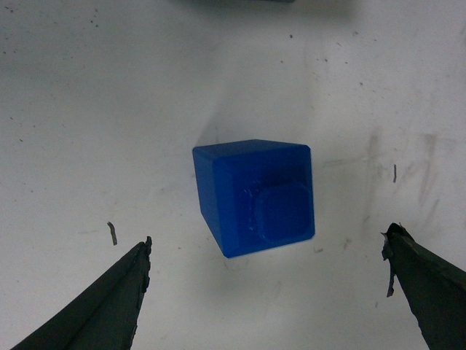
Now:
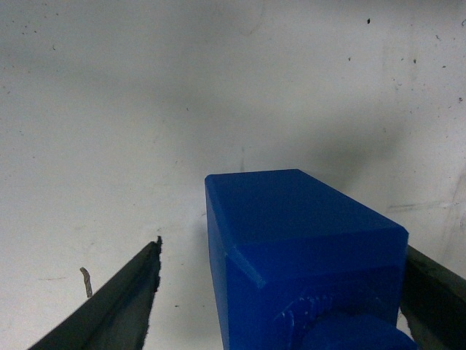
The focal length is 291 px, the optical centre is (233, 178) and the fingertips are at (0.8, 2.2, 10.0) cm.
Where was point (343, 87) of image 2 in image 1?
[280, 81]
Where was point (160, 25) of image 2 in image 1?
[154, 48]
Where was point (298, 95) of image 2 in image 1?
[250, 88]
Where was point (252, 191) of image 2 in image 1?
[225, 147]
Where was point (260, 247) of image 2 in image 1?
[229, 157]
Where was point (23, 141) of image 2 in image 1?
[64, 131]
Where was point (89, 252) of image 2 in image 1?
[113, 210]
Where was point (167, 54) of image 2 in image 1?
[160, 67]
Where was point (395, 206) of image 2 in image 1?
[329, 162]
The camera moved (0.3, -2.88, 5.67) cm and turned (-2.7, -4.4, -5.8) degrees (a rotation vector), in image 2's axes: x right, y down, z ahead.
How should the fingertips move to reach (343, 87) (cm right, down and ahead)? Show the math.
Same point in image 1: (280, 81)
Lens distortion: small
Without the rotation = (280, 81) rotated by (2.7, 4.4, 5.8) degrees = (315, 70)
Disparity in x = 315 - 343 = -28 px
Pixels from centre = 315 - 233 = 82 px
Depth = (focal length × move right - pixels from centre × move ahead) / disparity = (291 × 0.3 - 82 × 5.67) / (-28) = (87.3 - 464.94) / (-28) = -377.64 / (-28) = 13.5 cm
Right of the camera = (x - centre x) × depth / focal length = (343 - 233) × 13.5 / 291 = 5.1 cm
Down from the camera = (y - centre y) × depth / focal length = (87 - 178) × 13.5 / 291 = -4.2 cm
Offset = (right, down, depth) - fingertips = (5.1, -4.2, 13.5) - (0.8, 2.2, 10.0) = (4.3, -6.4, 3.5) cm
Between the fingers? no
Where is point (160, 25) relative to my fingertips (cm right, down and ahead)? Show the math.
Same point in image 1: (154, 48)
Lens distortion: small
Without the rotation = (154, 48) rotated by (2.7, 4.4, 5.8) degrees = (190, 27)
Disparity in x = 190 - 160 = 30 px
Pixels from centre = 190 - 233 = -43 px
Depth = (focal length × move right - pixels from centre × move ahead) / disparity = (291 × 0.3 - (-43) × 5.67) / 30 = (87.3 - (-243.81)) / 30 = 331.11 / 30 = 11.0 cm
Right of the camera = (x - centre x) × depth / focal length = (160 - 233) × 11.0 / 291 = -2.8 cm
Down from the camera = (y - centre y) × depth / focal length = (25 - 178) × 11.0 / 291 = -5.8 cm
Offset = (right, down, depth) - fingertips = (-2.8, -5.8, 11.0) - (0.8, 2.2, 10.0) = (-3.6, -8.0, 1.0) cm
Between the fingers? no
